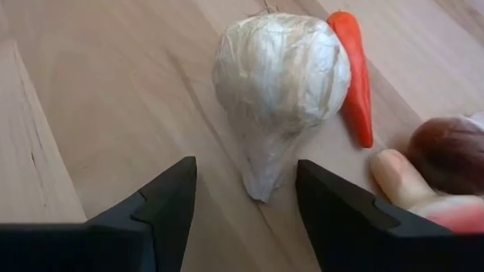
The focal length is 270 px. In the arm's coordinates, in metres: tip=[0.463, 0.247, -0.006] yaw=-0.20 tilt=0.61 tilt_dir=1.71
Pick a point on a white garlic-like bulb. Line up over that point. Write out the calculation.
White garlic-like bulb: pixel (281, 78)
Where the gripper would land: (250, 168)
Error right in the picture ≈ 0.014 m
Error up in the picture ≈ 0.020 m
Picture right, in the arm's axes = (cos(yaw), sin(yaw)) = (cos(-0.20), sin(-0.20)) = (0.980, -0.199)
Picture up, in the arm's axes = (-sin(yaw), cos(yaw)) = (0.199, 0.980)
Move = error right × picture right + error up × picture up = 0.014 × (0.980, -0.199) + 0.020 × (0.199, 0.980) = (0.018, 0.017) m
Goal = tip + move = (0.463, 0.247) + (0.018, 0.017) = (0.481, 0.264) m
Length of the move = √(0.018² + 0.017²) = 0.025 m
Already lined up (within 0.02 m)? 0.025 ≥ 0.02, so no
